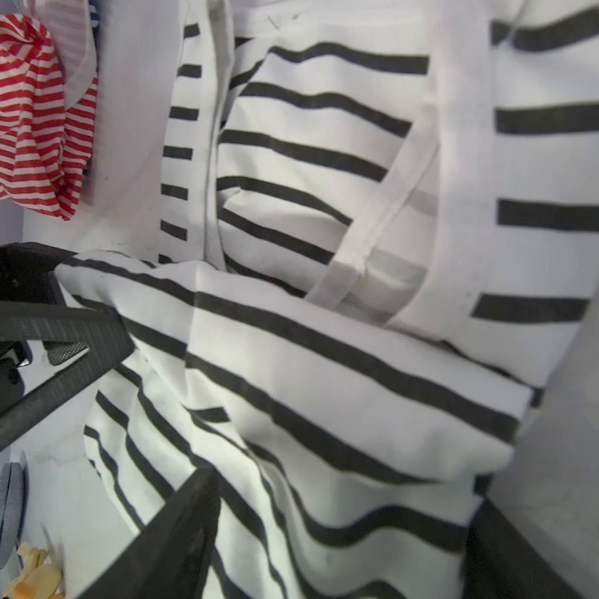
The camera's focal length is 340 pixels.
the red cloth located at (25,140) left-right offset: left by 23.3 cm
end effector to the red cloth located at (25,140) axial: 21.7 cm
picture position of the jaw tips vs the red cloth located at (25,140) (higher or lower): lower
